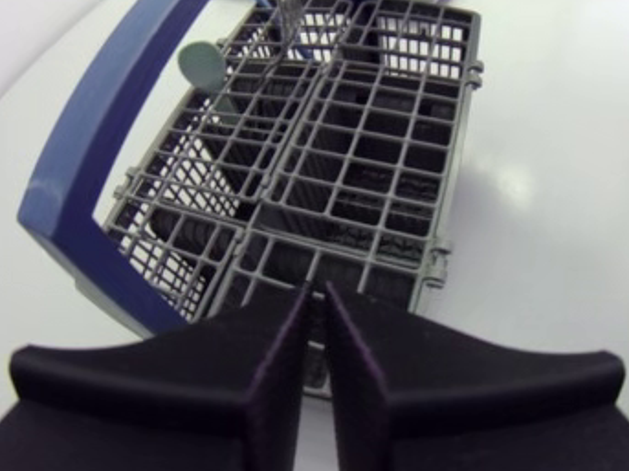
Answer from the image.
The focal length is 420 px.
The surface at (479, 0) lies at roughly 387 mm from the camera.
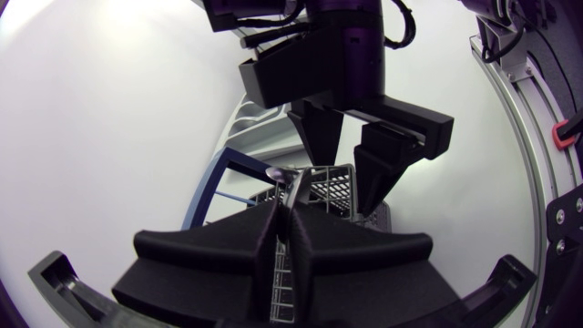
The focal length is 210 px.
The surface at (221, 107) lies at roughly 927 mm from the camera.
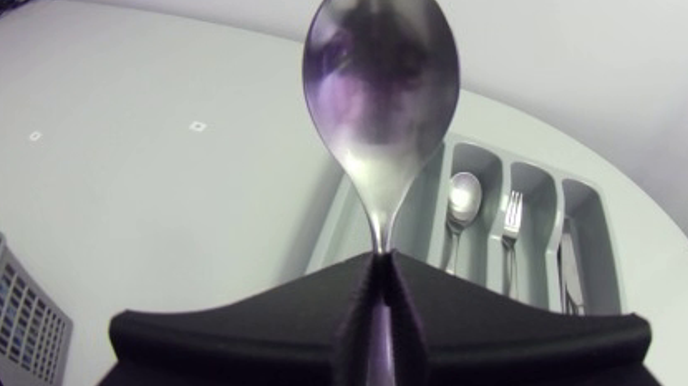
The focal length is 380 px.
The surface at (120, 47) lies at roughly 516 mm from the camera.
